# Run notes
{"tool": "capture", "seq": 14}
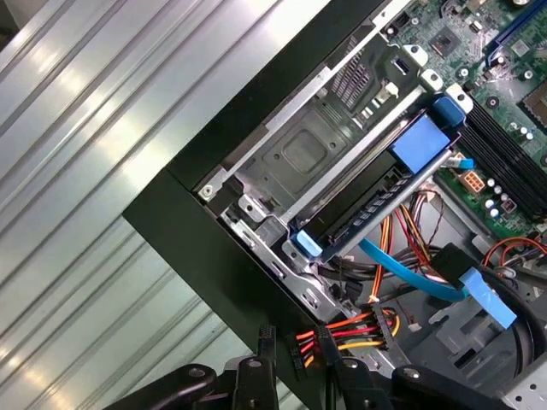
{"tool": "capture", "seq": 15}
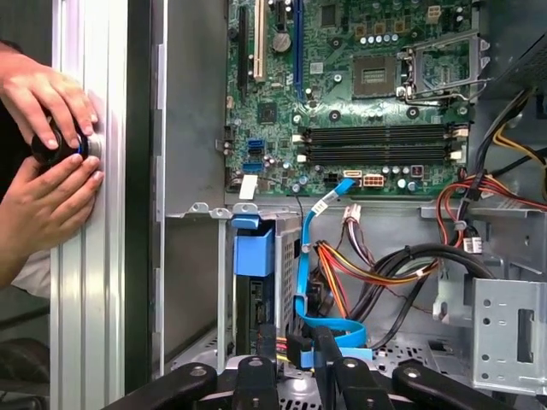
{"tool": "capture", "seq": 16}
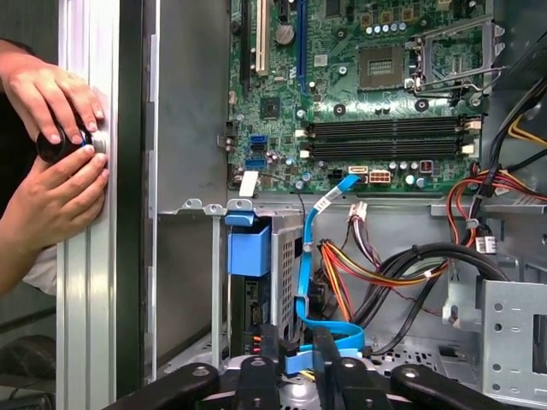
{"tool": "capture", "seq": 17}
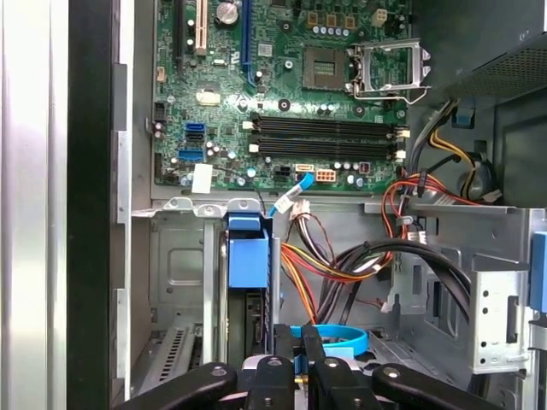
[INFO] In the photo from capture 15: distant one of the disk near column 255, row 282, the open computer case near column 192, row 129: The open computer case.
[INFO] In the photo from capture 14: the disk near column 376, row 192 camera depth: 19.1cm.
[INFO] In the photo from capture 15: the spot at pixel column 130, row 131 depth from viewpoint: 22.9cm.
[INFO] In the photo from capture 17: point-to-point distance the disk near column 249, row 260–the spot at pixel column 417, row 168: 24.8cm.
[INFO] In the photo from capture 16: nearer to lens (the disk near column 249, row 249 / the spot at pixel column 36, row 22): The disk near column 249, row 249.
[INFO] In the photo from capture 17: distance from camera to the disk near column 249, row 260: 18.3cm.
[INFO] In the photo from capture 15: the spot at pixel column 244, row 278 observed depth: 22.9cm.
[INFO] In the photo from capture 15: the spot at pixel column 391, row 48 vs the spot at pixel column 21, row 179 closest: The spot at pixel column 391, row 48.
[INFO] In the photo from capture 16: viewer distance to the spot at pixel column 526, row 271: 19.9cm.
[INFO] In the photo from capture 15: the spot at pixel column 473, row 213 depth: 28.0cm.
